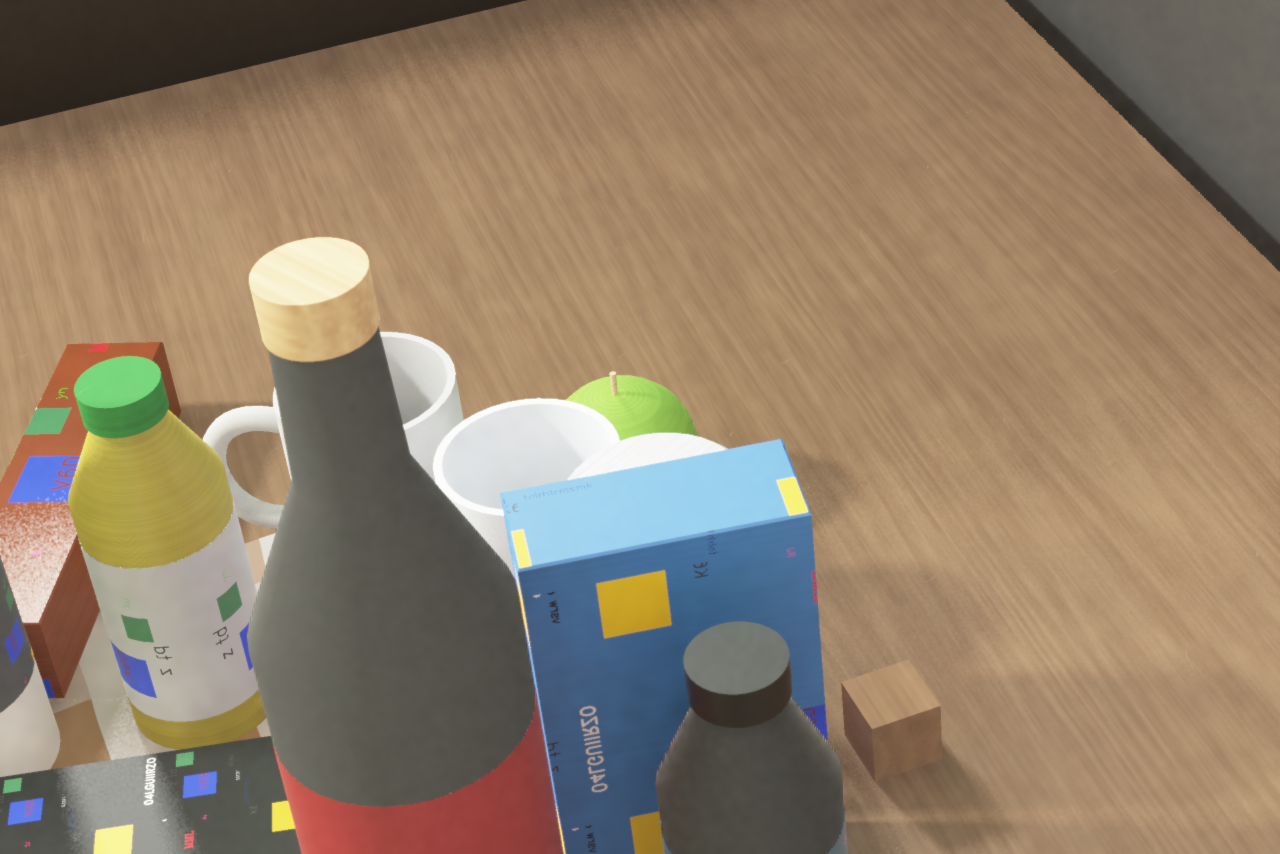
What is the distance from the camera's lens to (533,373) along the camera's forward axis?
1.08 m

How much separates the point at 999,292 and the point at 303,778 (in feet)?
1.69

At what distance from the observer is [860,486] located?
996 mm

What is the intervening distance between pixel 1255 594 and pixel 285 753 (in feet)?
1.35

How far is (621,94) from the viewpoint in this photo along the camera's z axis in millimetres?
1270

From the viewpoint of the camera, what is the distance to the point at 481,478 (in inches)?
36.13

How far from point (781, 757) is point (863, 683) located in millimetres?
178

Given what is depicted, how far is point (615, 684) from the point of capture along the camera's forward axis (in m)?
0.74

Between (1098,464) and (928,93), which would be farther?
(928,93)

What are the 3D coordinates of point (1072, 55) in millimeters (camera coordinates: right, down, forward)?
(231, -198, 1304)

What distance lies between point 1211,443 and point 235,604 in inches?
15.70

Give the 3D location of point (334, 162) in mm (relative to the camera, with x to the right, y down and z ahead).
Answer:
(-155, -134, 1243)

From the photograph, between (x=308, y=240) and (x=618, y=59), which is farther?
(x=618, y=59)

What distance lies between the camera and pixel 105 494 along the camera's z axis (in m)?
0.85

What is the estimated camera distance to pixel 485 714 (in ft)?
2.18

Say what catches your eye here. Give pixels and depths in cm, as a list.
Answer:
- bottle (383,604): 64.0 cm

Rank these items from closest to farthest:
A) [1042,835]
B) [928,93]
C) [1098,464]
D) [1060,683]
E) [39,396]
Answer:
[1042,835] → [1060,683] → [1098,464] → [39,396] → [928,93]

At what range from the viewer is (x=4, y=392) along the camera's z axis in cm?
110.9
